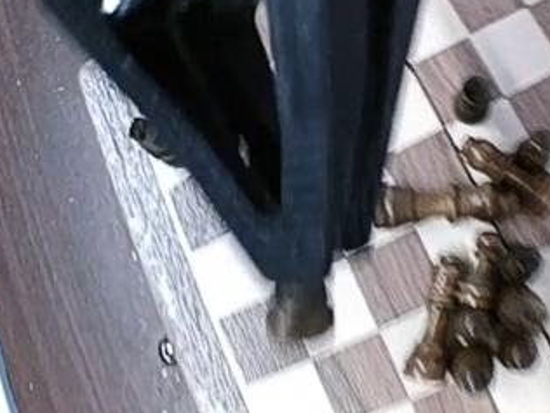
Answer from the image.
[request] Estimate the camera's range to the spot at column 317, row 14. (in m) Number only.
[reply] 0.081
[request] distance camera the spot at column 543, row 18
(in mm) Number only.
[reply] 224
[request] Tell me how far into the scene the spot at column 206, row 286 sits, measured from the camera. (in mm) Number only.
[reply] 248
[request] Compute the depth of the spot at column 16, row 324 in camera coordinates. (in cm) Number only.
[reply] 30.0
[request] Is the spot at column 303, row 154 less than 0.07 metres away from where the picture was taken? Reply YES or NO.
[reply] NO.
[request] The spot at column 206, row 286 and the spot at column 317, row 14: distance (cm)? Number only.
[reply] 18.1
